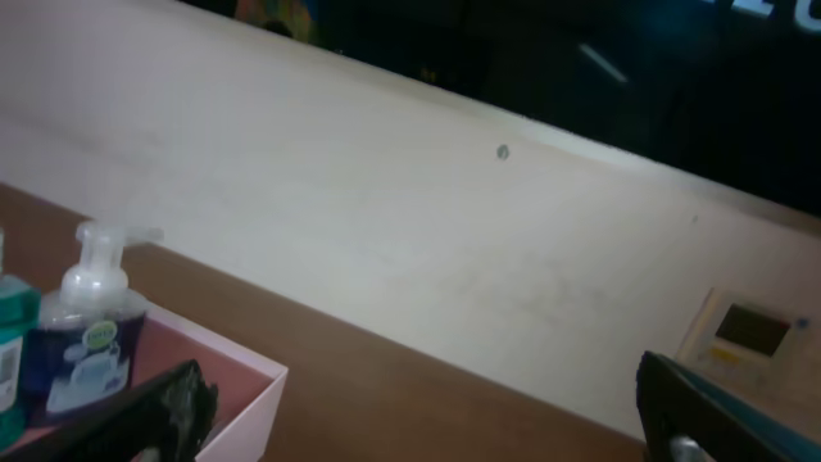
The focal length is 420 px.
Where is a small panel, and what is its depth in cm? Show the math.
Position in the image: (751, 330)
Endpoints: (724, 318), (781, 341)
Size in the image = √((781 − 724)² + (341 − 318)²) = 61 px
Real size ≈ 8.2 cm
Distance from the camera = focal length × real size ÷ size in the image = 420 × 8.2 ÷ 61 = 56.5 cm
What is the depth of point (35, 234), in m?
0.635
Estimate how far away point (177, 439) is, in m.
0.084
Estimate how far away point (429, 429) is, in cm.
50.0
